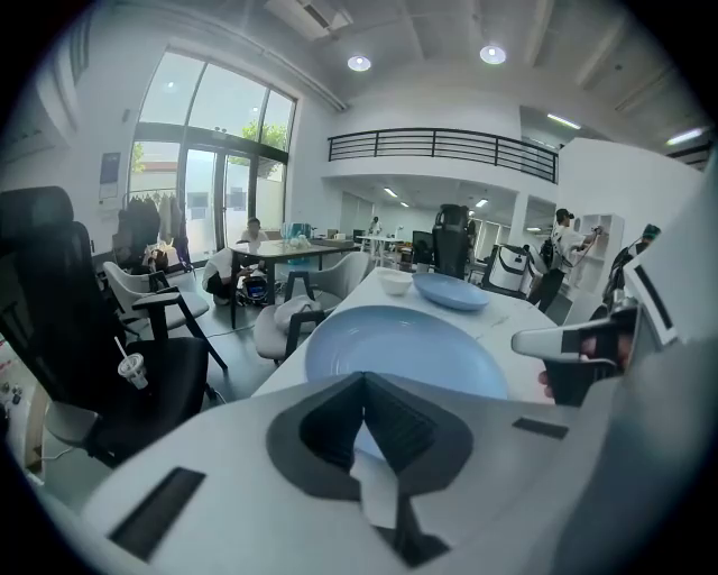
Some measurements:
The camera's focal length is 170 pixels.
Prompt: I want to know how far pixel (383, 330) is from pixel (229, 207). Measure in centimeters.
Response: About 415.7 cm

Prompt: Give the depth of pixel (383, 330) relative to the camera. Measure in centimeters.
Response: About 28.1 cm

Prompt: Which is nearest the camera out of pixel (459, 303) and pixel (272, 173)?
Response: Pixel (459, 303)

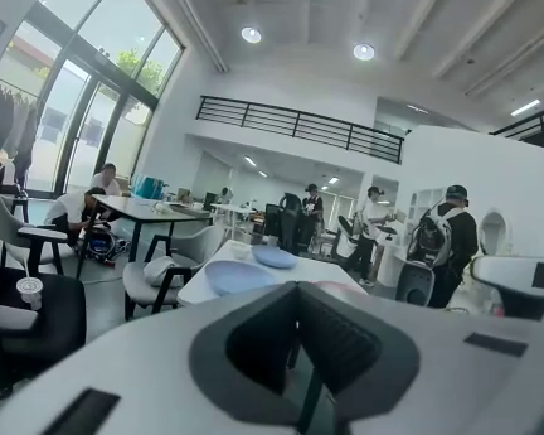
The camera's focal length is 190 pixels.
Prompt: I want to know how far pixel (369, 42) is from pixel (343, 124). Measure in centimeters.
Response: About 268.6 cm

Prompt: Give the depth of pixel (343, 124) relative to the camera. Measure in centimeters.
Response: About 457.8 cm

